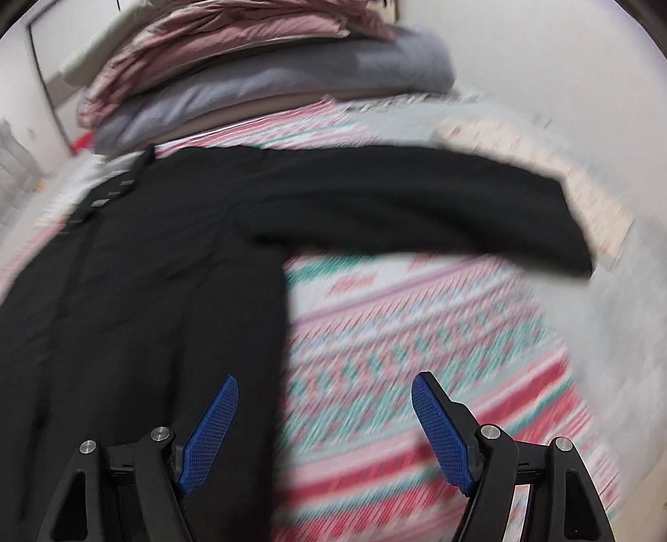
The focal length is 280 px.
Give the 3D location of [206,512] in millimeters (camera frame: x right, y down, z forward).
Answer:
(-72, 133, 101)

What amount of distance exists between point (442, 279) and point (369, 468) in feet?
0.486

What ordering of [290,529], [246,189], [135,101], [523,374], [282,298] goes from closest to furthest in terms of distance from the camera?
[290,529]
[523,374]
[282,298]
[246,189]
[135,101]

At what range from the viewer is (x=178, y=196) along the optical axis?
0.955 feet

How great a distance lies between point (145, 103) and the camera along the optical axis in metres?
0.482

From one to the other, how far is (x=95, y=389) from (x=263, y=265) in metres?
0.179

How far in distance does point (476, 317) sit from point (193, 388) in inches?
7.94

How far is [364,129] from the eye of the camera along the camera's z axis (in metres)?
0.414

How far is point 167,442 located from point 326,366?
0.127 meters

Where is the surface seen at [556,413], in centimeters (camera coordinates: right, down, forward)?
(15.5, 9.1, 12.8)

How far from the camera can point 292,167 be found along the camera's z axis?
29.8 cm

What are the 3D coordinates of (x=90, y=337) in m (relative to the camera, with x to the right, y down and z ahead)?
(-0.232, 0.056, 0.188)

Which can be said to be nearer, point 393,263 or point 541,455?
point 541,455

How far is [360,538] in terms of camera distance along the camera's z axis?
0.103 metres

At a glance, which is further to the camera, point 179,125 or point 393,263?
point 179,125

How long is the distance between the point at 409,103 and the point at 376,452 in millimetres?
609

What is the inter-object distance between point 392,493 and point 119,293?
280 millimetres

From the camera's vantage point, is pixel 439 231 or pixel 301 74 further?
pixel 301 74

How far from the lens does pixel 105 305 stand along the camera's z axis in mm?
208

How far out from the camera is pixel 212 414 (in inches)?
3.18

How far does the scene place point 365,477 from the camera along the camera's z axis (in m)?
0.129

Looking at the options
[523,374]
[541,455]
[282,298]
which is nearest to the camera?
[541,455]

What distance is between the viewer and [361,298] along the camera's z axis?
0.688 feet
